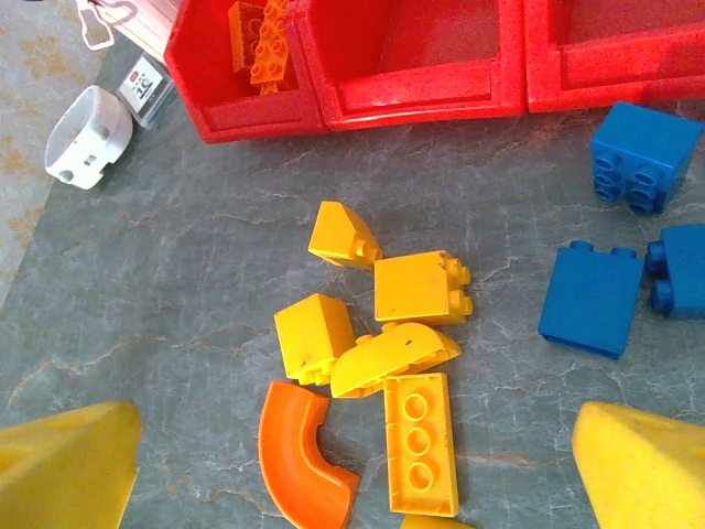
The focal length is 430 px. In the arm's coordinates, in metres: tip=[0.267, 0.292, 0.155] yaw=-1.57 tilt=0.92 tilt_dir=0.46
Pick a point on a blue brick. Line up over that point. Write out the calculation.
Blue brick: at (642, 146)
Going straight down, the gripper lands at: (504, 417)
Offset right in the image: about 0.074 m
Offset up in the image: about 0.098 m
Image right, in the arm's axes = (cos(yaw), sin(yaw)) = (cos(-1.57), sin(-1.57)) = (0.001, -1.000)
Image up, in the arm's axes = (-sin(yaw), cos(yaw)) = (1.000, 0.001)
Move = offset right * image right + offset up * image up = 0.074 * (0.001, -1.000) + 0.098 * (1.000, 0.001) = (0.098, -0.074) m
Target = tip + move = (0.267, 0.292) + (0.098, -0.074) = (0.365, 0.218) m
Length of the move = sqrt(0.098^2 + (-0.074)^2) = 0.123 m
Lined up before the move (within 0.02 m)? 0.123 >= 0.02, so no
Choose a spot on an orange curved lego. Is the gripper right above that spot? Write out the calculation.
Orange curved lego: at (312, 490)
Going straight down, the gripper lands at: (504, 417)
Offset right in the image: about -0.102 m
Offset up in the image: about -0.037 m
Image right, in the arm's axes = (cos(yaw), sin(yaw)) = (cos(-1.57), sin(-1.57)) = (0.001, -1.000)
Image up, in the arm's axes = (-sin(yaw), cos(yaw)) = (1.000, 0.001)
Move = offset right * image right + offset up * image up = -0.102 * (0.001, -1.000) + (-0.037) * (1.000, 0.001) = (-0.037, 0.102) m
Target = tip + move = (0.267, 0.292) + (-0.037, 0.102) = (0.230, 0.394) m
Length of the move = sqrt((-0.037)^2 + 0.102^2) = 0.109 m
Lined up (within 0.02 m)? 0.109 >= 0.02, so no
